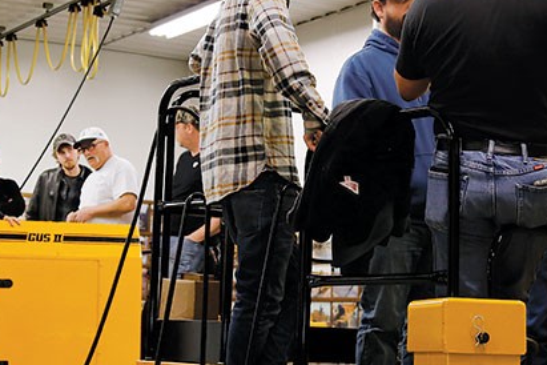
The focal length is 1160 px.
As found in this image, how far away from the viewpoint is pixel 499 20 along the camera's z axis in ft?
12.3

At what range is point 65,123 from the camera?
1825 centimetres

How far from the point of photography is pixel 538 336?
4123 mm

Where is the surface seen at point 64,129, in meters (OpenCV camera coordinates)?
(-3.30, -0.83, 18.50)

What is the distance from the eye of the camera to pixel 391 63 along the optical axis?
185 inches

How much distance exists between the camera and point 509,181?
3645 millimetres

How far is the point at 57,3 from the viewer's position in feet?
53.2

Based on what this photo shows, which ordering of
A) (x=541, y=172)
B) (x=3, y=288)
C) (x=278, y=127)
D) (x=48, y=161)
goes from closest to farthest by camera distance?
(x=541, y=172) → (x=278, y=127) → (x=3, y=288) → (x=48, y=161)

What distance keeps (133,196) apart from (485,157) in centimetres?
593

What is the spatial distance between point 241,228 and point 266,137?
0.36m

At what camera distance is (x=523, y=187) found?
144 inches

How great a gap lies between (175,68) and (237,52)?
1518 centimetres

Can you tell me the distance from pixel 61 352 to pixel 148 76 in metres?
11.8

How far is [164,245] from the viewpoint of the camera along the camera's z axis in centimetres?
528

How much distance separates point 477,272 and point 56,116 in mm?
15164

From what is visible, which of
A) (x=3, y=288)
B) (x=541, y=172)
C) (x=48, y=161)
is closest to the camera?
(x=541, y=172)

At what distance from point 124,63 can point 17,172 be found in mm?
2519

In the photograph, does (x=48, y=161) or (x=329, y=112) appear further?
(x=48, y=161)

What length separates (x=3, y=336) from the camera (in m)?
7.54

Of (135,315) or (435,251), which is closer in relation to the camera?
(435,251)

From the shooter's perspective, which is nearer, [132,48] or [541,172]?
[541,172]

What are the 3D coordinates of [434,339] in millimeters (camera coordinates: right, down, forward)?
(427, 414, 3053)

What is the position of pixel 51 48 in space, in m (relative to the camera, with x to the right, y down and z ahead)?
(-3.53, -2.12, 18.60)
